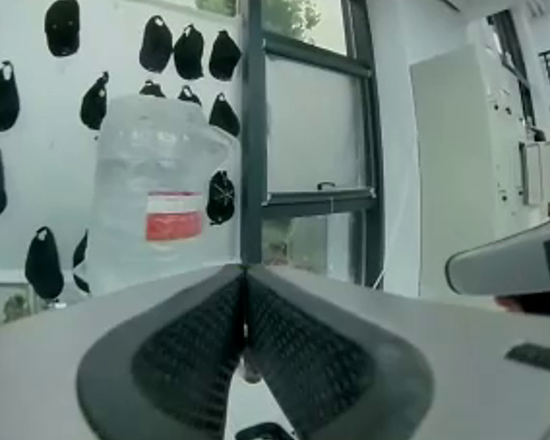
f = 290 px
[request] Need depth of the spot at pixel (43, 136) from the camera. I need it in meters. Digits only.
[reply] 0.9
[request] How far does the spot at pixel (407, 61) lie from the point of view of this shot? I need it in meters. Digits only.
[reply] 1.5
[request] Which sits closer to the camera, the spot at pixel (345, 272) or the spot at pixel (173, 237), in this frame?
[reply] spot at pixel (173, 237)
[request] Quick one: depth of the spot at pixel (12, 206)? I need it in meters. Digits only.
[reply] 0.8
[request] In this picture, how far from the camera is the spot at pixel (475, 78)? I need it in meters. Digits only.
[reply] 1.2
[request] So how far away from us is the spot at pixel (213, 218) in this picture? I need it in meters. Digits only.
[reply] 1.3
